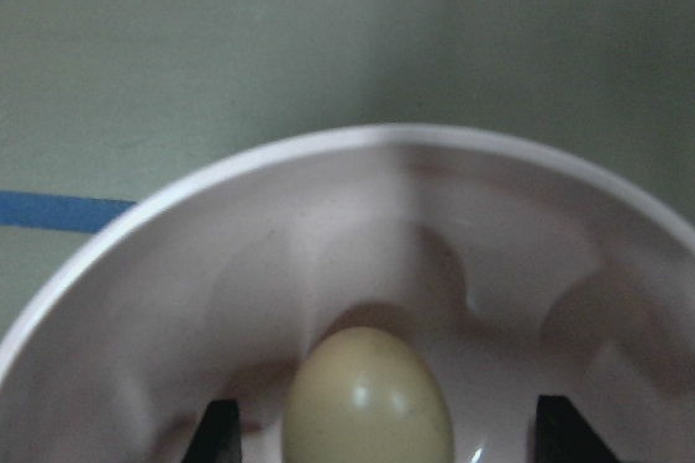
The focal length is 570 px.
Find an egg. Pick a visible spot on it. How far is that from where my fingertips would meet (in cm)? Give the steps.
Where the fingertips would meet: pixel (384, 421), depth ≈ 16.0 cm
Egg: pixel (368, 446), depth ≈ 12.4 cm
Forward = object depth - fingertip depth = 12.4 - 16.0 = -3.6 cm
Right of the fingertips ≈ -0.6 cm
Down from the fingertips ≈ -0.8 cm
Total distance = √(forward² + right² + down²) = √((-3.6)² + (-0.6)² + (-0.8)²) = 3.7 cm
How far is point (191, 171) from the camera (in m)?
0.161
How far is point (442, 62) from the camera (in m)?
0.159
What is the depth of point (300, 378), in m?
0.135
